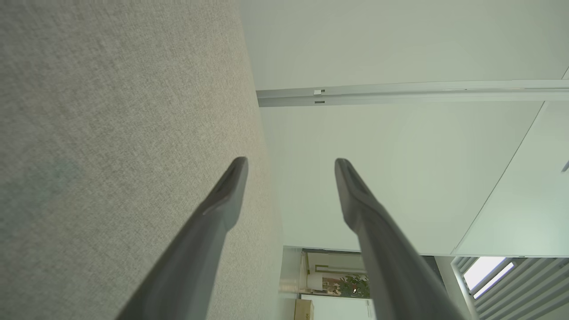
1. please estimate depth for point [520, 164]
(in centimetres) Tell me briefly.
Point [520, 164] sits about 78.7 cm away.
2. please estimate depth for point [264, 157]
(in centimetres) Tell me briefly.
Point [264, 157] sits about 45.8 cm away.
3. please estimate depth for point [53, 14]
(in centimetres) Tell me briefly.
Point [53, 14] sits about 9.6 cm away.
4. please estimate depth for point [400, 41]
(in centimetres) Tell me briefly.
Point [400, 41] sits about 61.0 cm away.
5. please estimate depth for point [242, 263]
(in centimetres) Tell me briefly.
Point [242, 263] sits about 33.3 cm away.
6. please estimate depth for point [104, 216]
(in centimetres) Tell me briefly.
Point [104, 216] sits about 12.7 cm away.
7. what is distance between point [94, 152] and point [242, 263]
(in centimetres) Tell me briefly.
Just about 27.7 cm.
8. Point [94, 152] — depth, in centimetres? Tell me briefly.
That's 12.0 cm.
